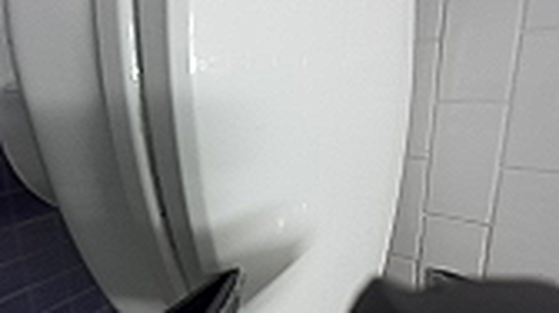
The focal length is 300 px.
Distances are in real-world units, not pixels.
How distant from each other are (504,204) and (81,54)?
0.51m

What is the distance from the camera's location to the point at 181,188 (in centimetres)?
10.8

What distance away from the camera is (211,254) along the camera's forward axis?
4.72 inches

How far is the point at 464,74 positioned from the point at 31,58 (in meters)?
0.47

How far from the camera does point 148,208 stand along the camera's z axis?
0.376 ft

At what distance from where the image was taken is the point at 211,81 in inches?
4.25

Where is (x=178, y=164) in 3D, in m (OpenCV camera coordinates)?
(-0.034, 0.000, 0.105)

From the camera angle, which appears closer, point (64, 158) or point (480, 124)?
point (64, 158)

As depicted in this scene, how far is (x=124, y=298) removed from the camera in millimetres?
155

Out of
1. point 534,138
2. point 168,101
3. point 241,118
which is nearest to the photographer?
point 168,101

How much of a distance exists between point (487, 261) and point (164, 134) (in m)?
0.52

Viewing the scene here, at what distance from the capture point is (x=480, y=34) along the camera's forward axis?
393mm

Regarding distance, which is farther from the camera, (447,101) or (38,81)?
(447,101)

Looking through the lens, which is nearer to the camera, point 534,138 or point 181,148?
point 181,148

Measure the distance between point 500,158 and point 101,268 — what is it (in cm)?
48.1

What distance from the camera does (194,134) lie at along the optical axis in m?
0.10

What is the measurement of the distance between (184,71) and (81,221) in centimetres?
9.5

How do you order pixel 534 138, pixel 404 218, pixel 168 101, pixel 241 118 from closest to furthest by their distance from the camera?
1. pixel 168 101
2. pixel 241 118
3. pixel 534 138
4. pixel 404 218

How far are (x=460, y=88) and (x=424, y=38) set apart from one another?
89 millimetres

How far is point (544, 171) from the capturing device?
0.39 metres

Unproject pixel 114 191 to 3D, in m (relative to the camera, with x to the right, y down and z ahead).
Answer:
(-0.068, 0.011, 0.125)

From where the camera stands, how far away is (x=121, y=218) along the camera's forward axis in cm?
13.0

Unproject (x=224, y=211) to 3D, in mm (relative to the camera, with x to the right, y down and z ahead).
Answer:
(-21, 19, 123)
